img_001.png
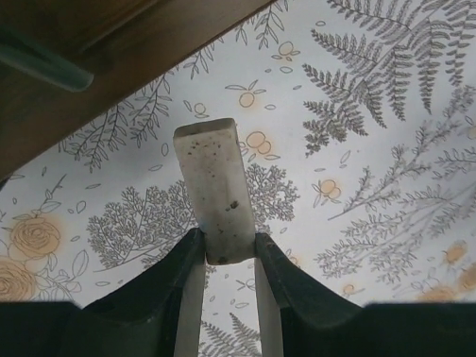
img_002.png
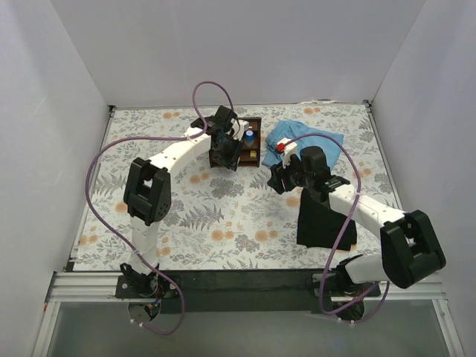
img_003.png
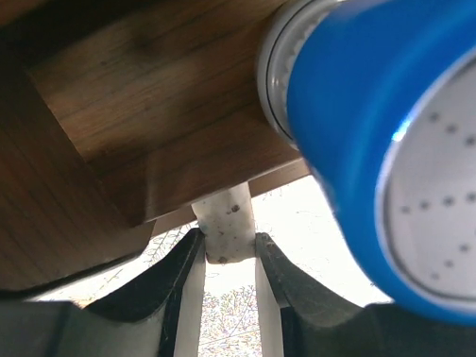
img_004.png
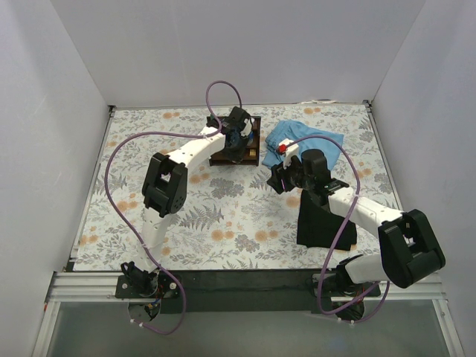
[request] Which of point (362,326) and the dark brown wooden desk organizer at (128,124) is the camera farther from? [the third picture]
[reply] The dark brown wooden desk organizer at (128,124).
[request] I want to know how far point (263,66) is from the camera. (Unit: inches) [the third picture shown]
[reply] Approximately 3.1 in.
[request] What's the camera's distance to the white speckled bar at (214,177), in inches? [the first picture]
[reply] Approximately 5.1 in.
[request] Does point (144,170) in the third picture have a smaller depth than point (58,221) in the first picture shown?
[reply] Yes.
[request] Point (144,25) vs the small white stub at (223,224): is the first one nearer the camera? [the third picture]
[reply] Yes.
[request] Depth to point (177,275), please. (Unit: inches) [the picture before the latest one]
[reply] Approximately 3.7 in.
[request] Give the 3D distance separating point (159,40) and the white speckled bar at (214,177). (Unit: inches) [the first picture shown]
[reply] Approximately 2.4 in.
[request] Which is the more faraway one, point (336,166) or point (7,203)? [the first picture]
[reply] Point (336,166).
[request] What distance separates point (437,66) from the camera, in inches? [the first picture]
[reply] Approximately 8.8 in.
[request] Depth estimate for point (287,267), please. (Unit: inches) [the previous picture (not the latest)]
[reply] Approximately 4.0 in.
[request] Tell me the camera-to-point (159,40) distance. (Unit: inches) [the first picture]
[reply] Approximately 5.7 in.
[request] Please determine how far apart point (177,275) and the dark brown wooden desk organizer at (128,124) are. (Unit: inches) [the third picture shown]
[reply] Approximately 1.6 in.
